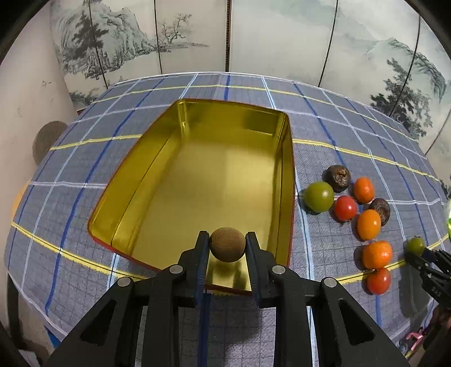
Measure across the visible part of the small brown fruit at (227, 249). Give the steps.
Physical span ≈ 2.4 cm
Edges: (227, 227), (227, 262)
Span in pixels = 262 − 227 = 35 px
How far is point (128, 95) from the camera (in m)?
0.38
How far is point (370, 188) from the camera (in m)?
0.18
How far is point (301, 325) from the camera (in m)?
0.04
